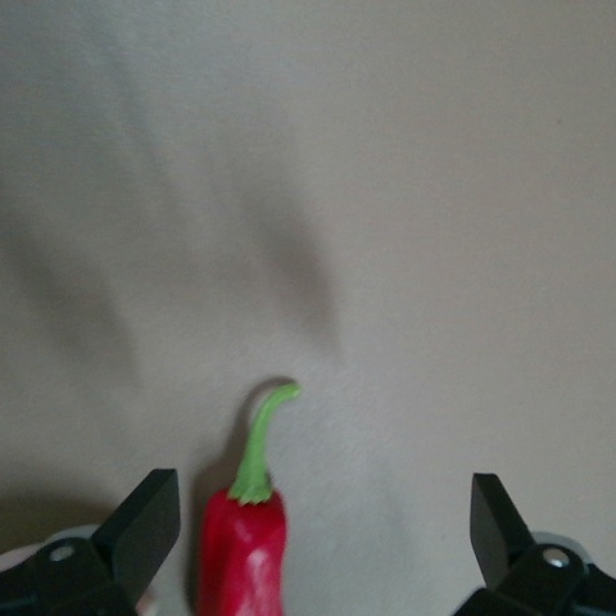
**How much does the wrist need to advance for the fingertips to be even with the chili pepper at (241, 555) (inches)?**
1.0

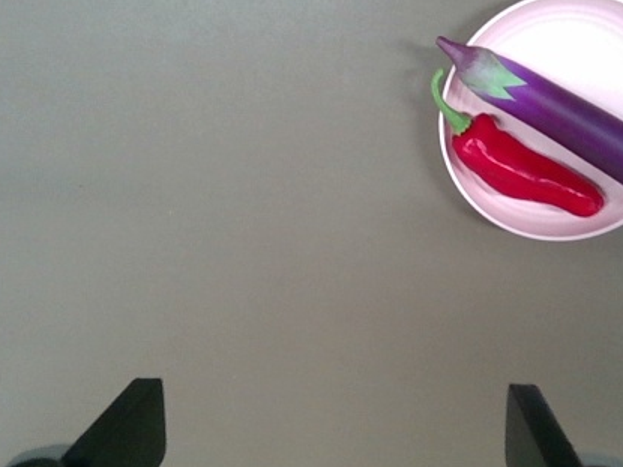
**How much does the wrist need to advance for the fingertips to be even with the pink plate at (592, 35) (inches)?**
12.1

